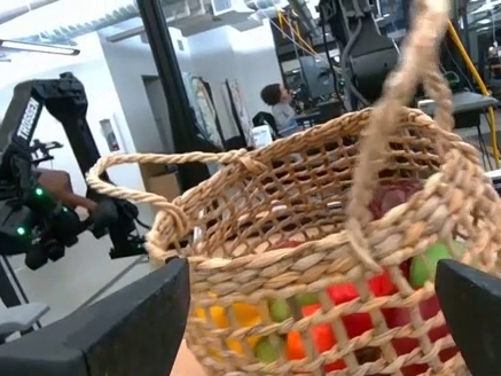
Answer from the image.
Query: Are the gripper fingertips closer than 1.5 in to the basket at column 320, row 264?
Result: No.
